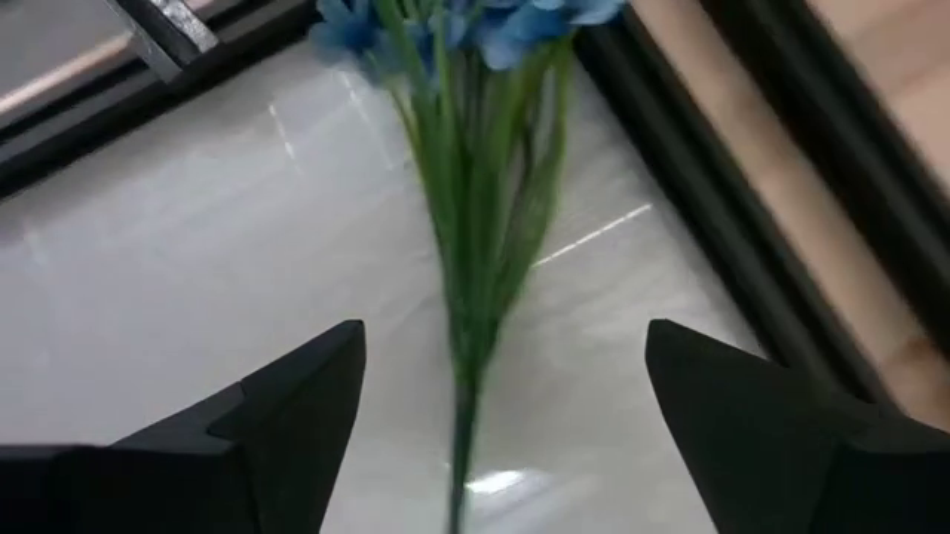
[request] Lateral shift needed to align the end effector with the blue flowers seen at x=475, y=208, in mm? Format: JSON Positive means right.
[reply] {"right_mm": -10}
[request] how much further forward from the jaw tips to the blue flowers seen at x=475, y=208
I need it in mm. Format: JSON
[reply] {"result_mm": 66}
